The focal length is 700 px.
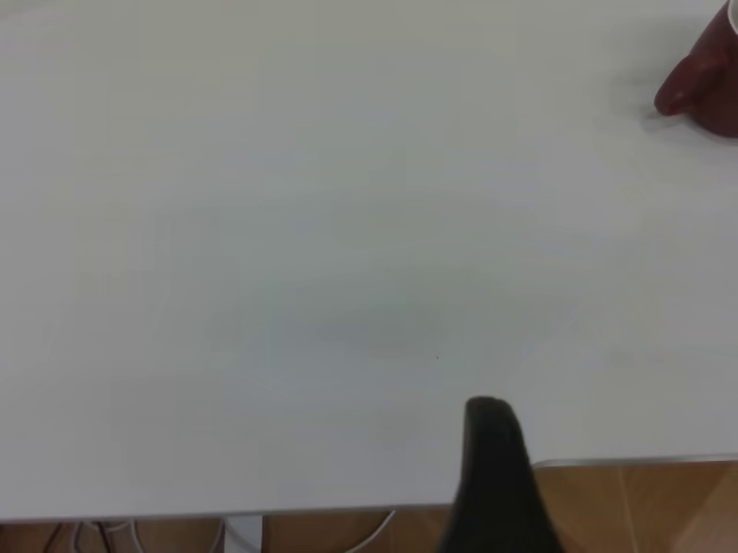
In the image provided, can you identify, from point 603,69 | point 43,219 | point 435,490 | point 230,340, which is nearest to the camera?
point 435,490

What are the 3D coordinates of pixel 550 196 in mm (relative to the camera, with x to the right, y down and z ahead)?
(131, -67, 532)

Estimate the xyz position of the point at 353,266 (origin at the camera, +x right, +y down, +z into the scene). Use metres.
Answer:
(-0.017, -0.013, 0.507)

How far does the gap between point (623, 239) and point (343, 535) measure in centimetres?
83.5

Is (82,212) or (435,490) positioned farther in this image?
(82,212)

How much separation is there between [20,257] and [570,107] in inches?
17.09

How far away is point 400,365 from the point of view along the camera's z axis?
47.2 centimetres

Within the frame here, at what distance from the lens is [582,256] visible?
19.98 inches

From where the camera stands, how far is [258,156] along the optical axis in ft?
1.817

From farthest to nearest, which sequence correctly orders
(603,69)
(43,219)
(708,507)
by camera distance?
(708,507)
(603,69)
(43,219)

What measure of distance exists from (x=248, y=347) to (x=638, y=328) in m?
0.264

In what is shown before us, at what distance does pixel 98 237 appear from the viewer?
20.53 inches

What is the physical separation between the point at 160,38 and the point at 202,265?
23.0cm

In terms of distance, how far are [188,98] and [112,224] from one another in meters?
0.127

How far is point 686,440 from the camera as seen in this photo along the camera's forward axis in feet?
1.466

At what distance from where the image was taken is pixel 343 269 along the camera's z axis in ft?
1.662

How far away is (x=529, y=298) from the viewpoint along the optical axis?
0.493 metres

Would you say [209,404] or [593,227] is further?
[593,227]

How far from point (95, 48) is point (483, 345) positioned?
41.5 cm

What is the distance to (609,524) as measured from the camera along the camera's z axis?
1207mm

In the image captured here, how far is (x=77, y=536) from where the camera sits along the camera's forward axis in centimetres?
114.7

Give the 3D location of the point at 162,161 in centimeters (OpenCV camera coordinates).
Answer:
(-16.7, -9.6, 55.2)

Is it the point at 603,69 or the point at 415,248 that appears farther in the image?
the point at 603,69
